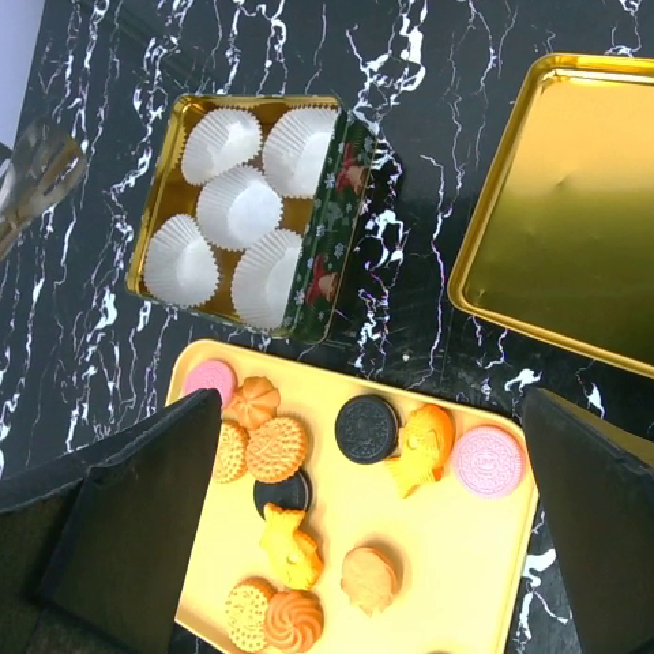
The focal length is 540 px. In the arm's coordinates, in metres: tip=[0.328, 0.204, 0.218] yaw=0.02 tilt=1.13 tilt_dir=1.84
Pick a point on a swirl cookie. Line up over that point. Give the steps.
Swirl cookie: at (293, 619)
Where the gripper would land: (528, 422)
Gap right in the image ~ -0.161 m
Gap up in the image ~ -0.128 m
Image right, in the arm's axes = (cos(yaw), sin(yaw)) = (cos(0.02), sin(0.02)) = (1.000, 0.020)
Image up, in the arm's axes = (-sin(yaw), cos(yaw)) = (-0.020, 1.000)
Move = gap right * image right + gap up * image up = -0.161 * (1.000, 0.020) + (-0.128) * (-0.020, 1.000) = (-0.158, -0.131) m
Target = tip + move = (0.328, 0.204) + (-0.158, -0.131) = (0.170, 0.073) m
Length of the move = sqrt((-0.158)**2 + (-0.131)**2) = 0.205 m
Lined up before the move (within 0.02 m)? 0.205 >= 0.02, so no
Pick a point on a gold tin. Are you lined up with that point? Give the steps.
Gold tin: at (635, 237)
Where the gripper would land: (528, 422)
Gap right in the image ~ 0.069 m
Gap up in the image ~ 0.105 m
Image right, in the arm's axes = (cos(yaw), sin(yaw)) = (cos(0.02), sin(0.02)) = (1.000, 0.020)
Image up, in the arm's axes = (-sin(yaw), cos(yaw)) = (-0.020, 1.000)
Move = gap right * image right + gap up * image up = 0.069 * (1.000, 0.020) + 0.105 * (-0.020, 1.000) = (0.067, 0.106) m
Target = tip + move = (0.328, 0.204) + (0.067, 0.106) = (0.395, 0.310) m
Length of the move = sqrt(0.067**2 + 0.106**2) = 0.125 m
Lined up (within 0.02 m)? 0.125 >= 0.02, so no
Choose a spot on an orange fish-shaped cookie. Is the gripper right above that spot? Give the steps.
Orange fish-shaped cookie: at (427, 439)
Where the gripper would land: (528, 422)
Gap right in the image ~ -0.059 m
Gap up in the image ~ -0.009 m
Image right, in the arm's axes = (cos(yaw), sin(yaw)) = (cos(0.02), sin(0.02)) = (1.000, 0.020)
Image up, in the arm's axes = (-sin(yaw), cos(yaw)) = (-0.020, 1.000)
Move = gap right * image right + gap up * image up = -0.059 * (1.000, 0.020) + (-0.009) * (-0.020, 1.000) = (-0.059, -0.010) m
Target = tip + move = (0.328, 0.204) + (-0.059, -0.010) = (0.269, 0.194) m
Length of the move = sqrt((-0.059)**2 + (-0.010)**2) = 0.060 m
Lined up (within 0.02 m)? 0.060 >= 0.02, so no
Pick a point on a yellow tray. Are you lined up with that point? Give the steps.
Yellow tray: at (459, 544)
Where the gripper would land: (528, 422)
Gap right in the image ~ -0.046 m
Gap up in the image ~ -0.074 m
Image right, in the arm's axes = (cos(yaw), sin(yaw)) = (cos(0.02), sin(0.02)) = (1.000, 0.020)
Image up, in the arm's axes = (-sin(yaw), cos(yaw)) = (-0.020, 1.000)
Move = gap right * image right + gap up * image up = -0.046 * (1.000, 0.020) + (-0.074) * (-0.020, 1.000) = (-0.045, -0.075) m
Target = tip + move = (0.328, 0.204) + (-0.045, -0.075) = (0.283, 0.129) m
Length of the move = sqrt((-0.045)**2 + (-0.075)**2) = 0.087 m
Lined up (within 0.02 m)? 0.087 >= 0.02, so no
